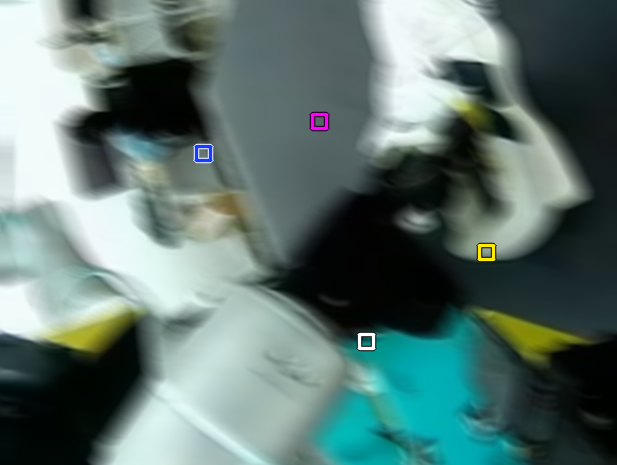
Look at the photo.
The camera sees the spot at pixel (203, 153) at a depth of 356.0 centimetres.
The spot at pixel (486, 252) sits 35.8 centimetres from the camera.
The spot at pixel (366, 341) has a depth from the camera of 62.1 centimetres.
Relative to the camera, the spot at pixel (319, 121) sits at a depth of 70.7 centimetres.
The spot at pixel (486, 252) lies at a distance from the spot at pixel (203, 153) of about 341.5 centimetres.
